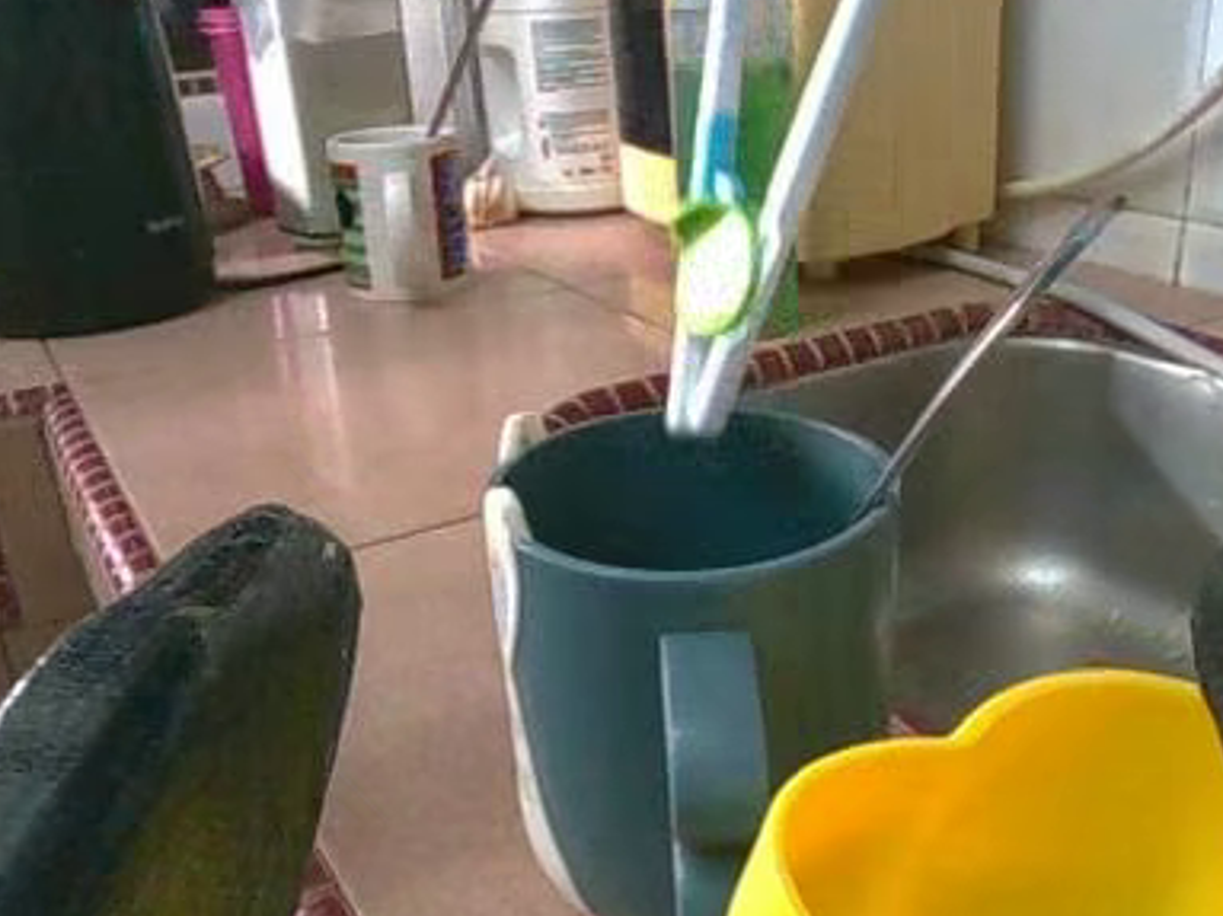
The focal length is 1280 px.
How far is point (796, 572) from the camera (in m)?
0.223
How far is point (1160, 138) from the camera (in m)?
0.687
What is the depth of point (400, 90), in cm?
95.3
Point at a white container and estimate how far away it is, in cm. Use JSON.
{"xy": [317, 4], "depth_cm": 89.6}
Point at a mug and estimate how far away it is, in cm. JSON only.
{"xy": [691, 595], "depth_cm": 21.8}
